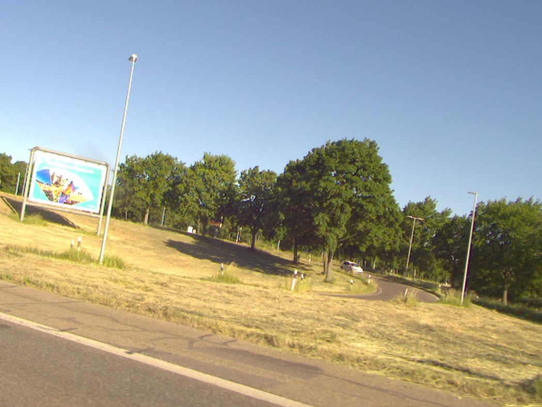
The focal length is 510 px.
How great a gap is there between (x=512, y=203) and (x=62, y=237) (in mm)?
53150

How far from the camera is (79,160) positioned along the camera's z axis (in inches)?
2133

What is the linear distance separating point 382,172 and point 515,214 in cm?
2514

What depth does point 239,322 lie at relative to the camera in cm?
950

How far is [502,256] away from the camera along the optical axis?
64180 mm

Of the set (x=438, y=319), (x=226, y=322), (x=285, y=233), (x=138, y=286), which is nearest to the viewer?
(x=226, y=322)

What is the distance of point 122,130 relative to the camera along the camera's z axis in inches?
818

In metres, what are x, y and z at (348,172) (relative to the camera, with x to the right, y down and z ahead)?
(7.06, -2.71, 48.50)

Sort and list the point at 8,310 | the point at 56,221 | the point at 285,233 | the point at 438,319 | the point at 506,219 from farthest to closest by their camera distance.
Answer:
the point at 506,219 > the point at 56,221 > the point at 285,233 > the point at 438,319 > the point at 8,310

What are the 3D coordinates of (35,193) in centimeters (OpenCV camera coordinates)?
(-2495, -101, 5196)

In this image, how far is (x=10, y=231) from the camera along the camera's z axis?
1738 inches

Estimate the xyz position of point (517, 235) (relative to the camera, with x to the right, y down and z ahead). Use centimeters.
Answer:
(2716, 354, 5976)

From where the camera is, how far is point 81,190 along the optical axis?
179 ft

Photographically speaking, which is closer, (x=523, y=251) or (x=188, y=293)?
(x=188, y=293)

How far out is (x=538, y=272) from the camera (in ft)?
189

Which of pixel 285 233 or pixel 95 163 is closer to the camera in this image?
pixel 285 233

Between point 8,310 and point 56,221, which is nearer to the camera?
point 8,310

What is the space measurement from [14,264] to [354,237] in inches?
1589

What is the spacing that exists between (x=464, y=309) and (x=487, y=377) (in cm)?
3278

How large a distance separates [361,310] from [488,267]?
47.1 meters

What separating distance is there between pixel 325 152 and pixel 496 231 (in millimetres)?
28119

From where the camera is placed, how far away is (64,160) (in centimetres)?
5359

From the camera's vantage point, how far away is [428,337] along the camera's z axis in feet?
58.0
